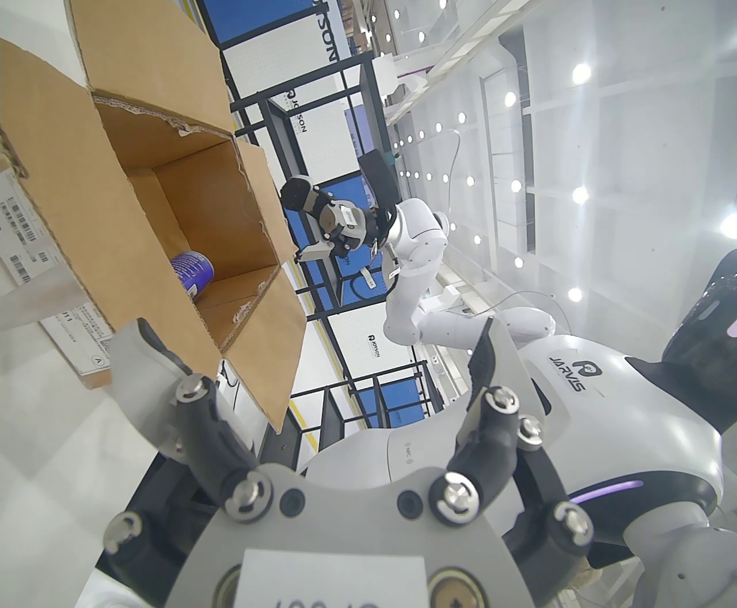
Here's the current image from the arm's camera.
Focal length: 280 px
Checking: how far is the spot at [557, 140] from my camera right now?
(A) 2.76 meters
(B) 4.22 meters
(B)
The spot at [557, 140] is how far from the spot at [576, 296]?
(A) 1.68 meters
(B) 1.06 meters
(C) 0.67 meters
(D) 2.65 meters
(D)
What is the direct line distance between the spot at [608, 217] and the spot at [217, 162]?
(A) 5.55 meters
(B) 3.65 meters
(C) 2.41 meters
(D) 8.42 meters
(A)
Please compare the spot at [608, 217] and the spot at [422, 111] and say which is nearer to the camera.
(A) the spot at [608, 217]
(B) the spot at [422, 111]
(A)
